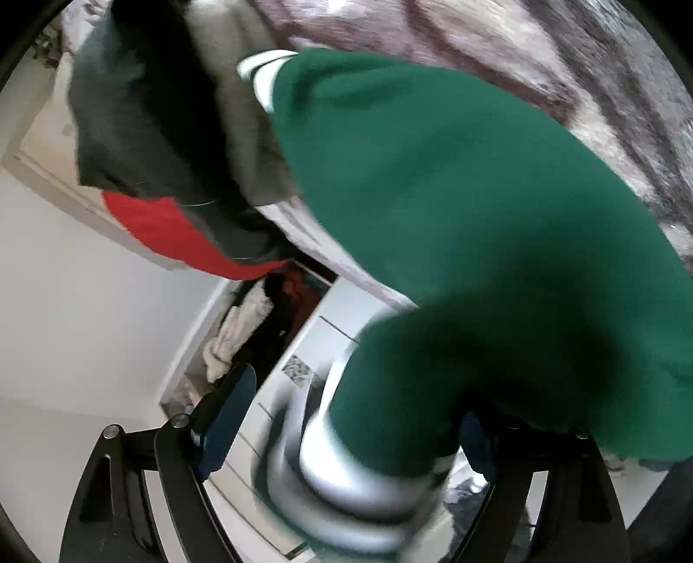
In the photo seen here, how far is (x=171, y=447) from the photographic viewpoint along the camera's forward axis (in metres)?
0.055

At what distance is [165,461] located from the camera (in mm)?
50

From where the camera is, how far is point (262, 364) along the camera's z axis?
5.909ft

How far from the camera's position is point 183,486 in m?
0.044

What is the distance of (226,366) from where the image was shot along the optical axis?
1.834 meters
